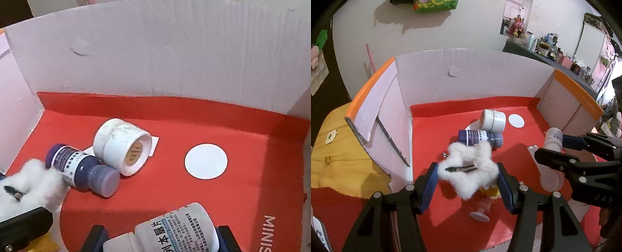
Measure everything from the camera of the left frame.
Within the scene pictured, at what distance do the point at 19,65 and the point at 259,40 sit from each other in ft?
0.672

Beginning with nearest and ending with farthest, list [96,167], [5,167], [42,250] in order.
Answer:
[42,250]
[96,167]
[5,167]

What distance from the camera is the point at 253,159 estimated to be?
6.78 inches

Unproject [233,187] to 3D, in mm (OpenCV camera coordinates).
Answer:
(53, 41, 160)

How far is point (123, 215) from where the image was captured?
6.27 inches

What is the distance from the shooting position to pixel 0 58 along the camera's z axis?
0.621 ft

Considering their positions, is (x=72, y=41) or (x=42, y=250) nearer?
(x=42, y=250)

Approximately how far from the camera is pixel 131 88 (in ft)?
0.662

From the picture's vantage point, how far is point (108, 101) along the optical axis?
0.214 metres

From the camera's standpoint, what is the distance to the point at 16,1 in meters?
1.210

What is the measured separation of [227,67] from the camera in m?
0.161

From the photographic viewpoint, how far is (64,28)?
0.579ft

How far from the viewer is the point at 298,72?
0.463 feet

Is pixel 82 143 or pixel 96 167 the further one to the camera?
pixel 82 143

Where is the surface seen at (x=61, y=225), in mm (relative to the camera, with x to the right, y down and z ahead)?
(-68, 69, 160)

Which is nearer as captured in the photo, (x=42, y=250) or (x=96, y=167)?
(x=42, y=250)

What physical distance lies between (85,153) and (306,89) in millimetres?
160

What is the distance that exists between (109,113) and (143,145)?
6.0 cm

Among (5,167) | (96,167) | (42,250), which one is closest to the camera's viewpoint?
(42,250)

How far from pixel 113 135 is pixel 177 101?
58 mm

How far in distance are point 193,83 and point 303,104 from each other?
80mm

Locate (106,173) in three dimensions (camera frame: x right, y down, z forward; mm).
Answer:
(-33, 31, 162)
